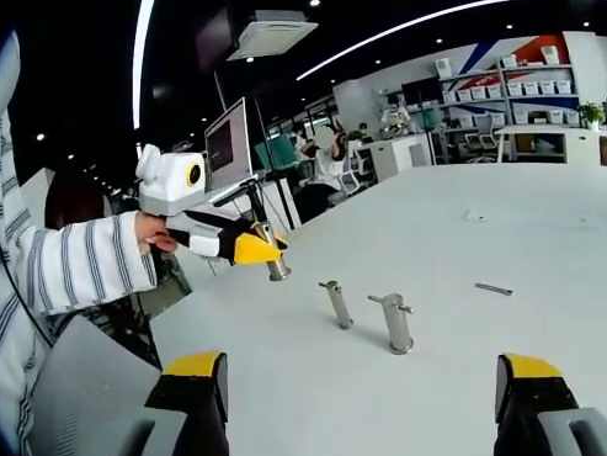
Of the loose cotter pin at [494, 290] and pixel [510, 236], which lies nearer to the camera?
loose cotter pin at [494, 290]
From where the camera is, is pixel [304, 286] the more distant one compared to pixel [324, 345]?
Yep
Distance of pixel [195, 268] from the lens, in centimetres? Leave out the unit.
205
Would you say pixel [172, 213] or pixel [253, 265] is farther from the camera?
pixel [253, 265]
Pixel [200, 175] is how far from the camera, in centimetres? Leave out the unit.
29
